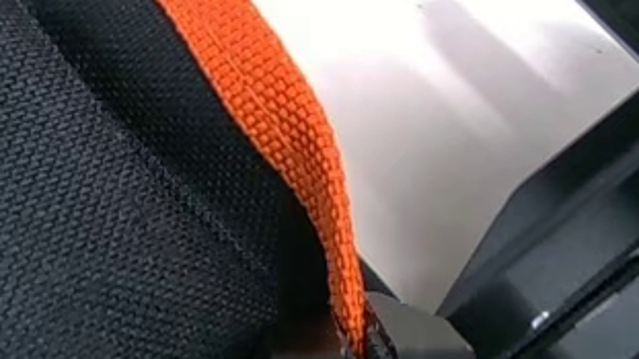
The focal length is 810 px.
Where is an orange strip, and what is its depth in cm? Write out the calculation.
Position in the image: (216, 21)
Edge pixels: (190, 49), (258, 9)
Size in pixels = √((258 - 190)² + (49 - 9)²) = 79 px
Real size ≈ 1.0 cm
Distance from the camera = focal length · real size / size in pixels = 810 · 1.0 / 79 = 10.3 cm
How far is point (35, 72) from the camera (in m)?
0.101
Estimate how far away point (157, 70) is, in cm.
10.6
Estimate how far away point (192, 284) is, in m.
0.096
